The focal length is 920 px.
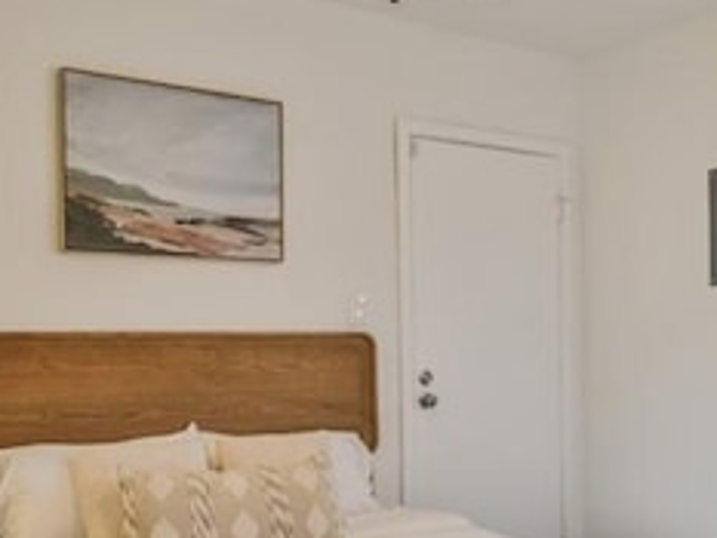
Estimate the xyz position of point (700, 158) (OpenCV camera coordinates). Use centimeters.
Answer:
(147, -47, 381)

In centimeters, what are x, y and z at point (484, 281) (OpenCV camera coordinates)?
(59, 6, 415)

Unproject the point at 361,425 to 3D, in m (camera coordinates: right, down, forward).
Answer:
(0.03, 0.65, 3.75)

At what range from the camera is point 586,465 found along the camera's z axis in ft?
14.1

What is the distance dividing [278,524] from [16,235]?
1.35 m

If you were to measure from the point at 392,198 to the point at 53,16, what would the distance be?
1390mm

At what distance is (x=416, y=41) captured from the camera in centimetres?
409

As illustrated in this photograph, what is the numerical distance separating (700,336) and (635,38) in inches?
55.3

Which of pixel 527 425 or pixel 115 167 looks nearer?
pixel 115 167

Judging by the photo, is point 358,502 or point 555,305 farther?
point 555,305

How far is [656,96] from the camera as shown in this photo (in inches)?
159

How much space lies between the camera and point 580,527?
4.28m

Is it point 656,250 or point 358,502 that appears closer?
point 358,502

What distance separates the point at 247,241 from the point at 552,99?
1722mm

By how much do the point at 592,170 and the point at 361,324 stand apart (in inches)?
56.5

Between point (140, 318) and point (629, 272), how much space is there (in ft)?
7.05

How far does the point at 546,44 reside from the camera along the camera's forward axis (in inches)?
170

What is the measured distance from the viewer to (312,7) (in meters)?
3.87

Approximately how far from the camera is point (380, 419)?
3830mm

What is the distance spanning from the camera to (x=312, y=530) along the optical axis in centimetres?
277

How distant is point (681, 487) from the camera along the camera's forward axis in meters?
3.78
